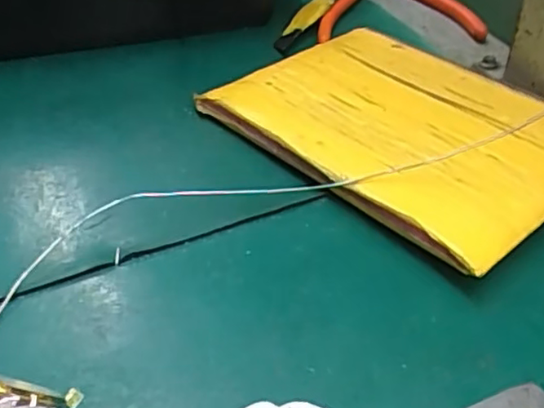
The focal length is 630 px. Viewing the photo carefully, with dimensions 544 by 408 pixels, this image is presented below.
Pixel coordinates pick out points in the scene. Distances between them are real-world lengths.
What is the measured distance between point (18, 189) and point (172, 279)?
0.102 m

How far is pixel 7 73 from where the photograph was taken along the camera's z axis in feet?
1.359

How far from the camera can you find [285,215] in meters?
0.307

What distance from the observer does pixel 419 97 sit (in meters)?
0.349

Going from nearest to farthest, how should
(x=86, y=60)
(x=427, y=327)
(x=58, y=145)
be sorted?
(x=427, y=327) → (x=58, y=145) → (x=86, y=60)

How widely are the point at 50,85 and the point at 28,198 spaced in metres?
0.109

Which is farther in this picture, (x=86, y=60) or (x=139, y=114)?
(x=86, y=60)

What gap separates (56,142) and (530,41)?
27.3 centimetres

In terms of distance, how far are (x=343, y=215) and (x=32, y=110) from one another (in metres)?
0.199

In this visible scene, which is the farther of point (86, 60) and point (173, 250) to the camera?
point (86, 60)

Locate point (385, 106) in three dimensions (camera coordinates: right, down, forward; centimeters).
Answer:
(6.3, -5.4, 34.7)

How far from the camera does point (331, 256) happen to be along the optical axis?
28.6cm

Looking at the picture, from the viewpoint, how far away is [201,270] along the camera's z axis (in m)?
0.282

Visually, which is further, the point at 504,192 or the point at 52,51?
the point at 52,51

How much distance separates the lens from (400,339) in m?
0.257

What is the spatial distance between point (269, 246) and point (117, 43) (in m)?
0.223

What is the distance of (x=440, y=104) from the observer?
34.3 centimetres

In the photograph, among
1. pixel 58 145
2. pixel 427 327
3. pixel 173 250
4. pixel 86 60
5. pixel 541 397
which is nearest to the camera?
pixel 541 397

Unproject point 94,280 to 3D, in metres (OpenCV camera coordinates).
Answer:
(-0.077, 0.033, 0.275)

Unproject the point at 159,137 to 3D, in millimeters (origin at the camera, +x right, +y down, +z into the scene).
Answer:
(-63, -37, 357)

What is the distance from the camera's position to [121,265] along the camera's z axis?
28.2 centimetres

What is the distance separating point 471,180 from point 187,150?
150mm

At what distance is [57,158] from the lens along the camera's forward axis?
1.129ft
